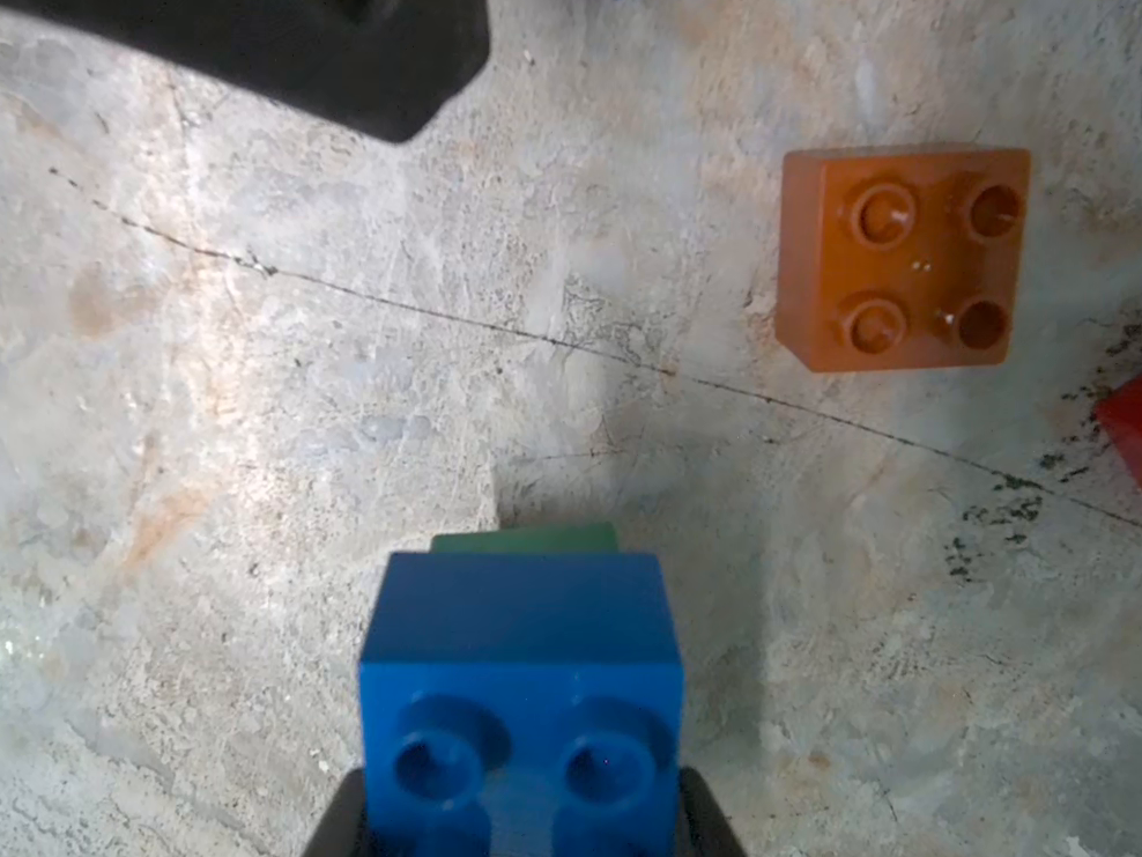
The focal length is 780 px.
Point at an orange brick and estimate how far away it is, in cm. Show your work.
Location: (902, 228)
Opposite edges: (901, 154), (904, 368)
Span in the image = sqrt((904 - 901)**2 + (368 - 154)**2) = 214 px
True span ~ 3.1 cm
Depth = focal length * true span / span in the image = 780 * 3.1 / 214 = 11.3 cm
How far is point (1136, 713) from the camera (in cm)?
16.8
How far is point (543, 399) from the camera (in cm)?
14.8
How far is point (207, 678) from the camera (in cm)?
16.7
